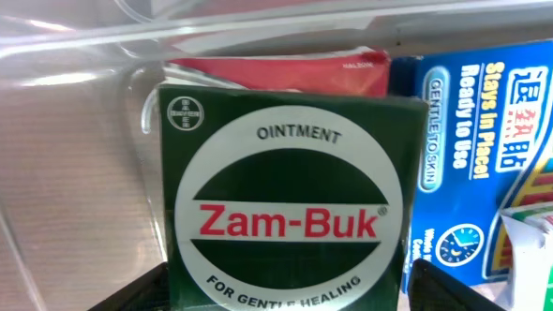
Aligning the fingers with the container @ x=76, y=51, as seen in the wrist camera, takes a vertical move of 6.1 centimeters up.
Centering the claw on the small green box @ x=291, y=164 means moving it 0.2 centimeters right and 4.2 centimeters up.
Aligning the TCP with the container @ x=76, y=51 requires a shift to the left.
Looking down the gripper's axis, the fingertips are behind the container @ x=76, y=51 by 6.4 centimeters.
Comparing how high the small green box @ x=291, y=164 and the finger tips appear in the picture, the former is higher.
